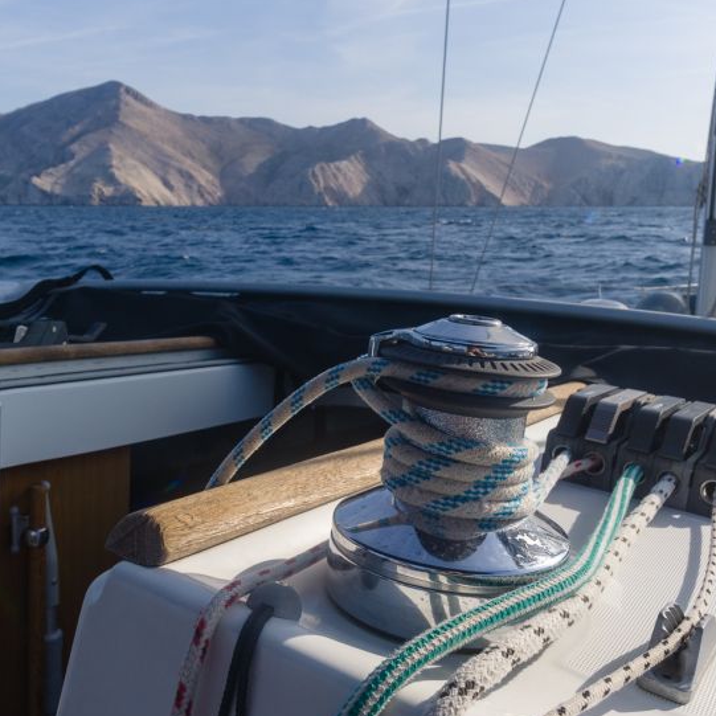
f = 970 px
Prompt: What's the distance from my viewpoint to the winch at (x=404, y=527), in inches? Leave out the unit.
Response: 21.9

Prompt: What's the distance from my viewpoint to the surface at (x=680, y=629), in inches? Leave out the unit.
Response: 20.0

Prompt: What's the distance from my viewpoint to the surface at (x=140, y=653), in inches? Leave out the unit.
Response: 21.2

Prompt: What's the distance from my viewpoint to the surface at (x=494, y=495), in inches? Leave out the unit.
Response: 21.0

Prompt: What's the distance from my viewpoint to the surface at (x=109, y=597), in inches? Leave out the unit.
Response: 21.9

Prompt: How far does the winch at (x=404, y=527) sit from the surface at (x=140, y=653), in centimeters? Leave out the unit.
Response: 16.2

